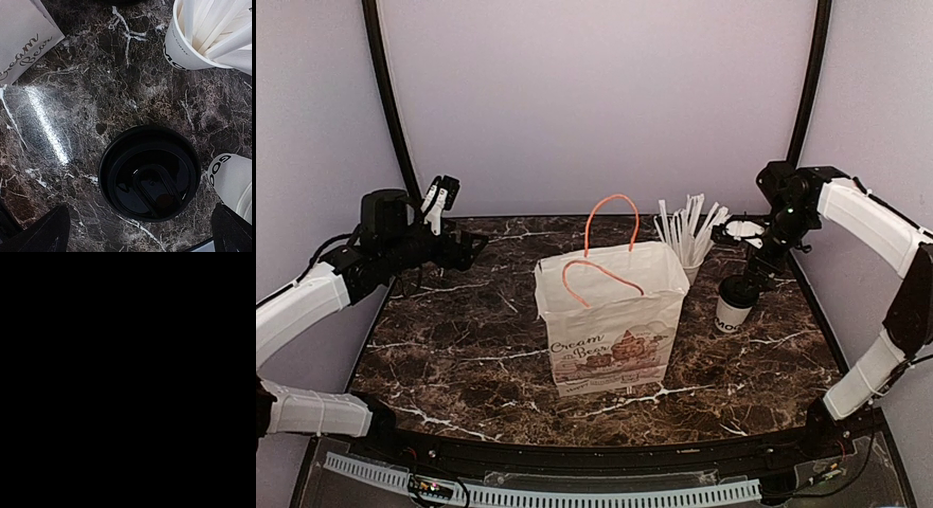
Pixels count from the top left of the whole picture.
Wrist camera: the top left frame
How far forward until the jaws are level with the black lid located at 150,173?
Close to 4.3 cm.
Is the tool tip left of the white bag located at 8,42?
no
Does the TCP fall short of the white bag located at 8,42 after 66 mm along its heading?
yes
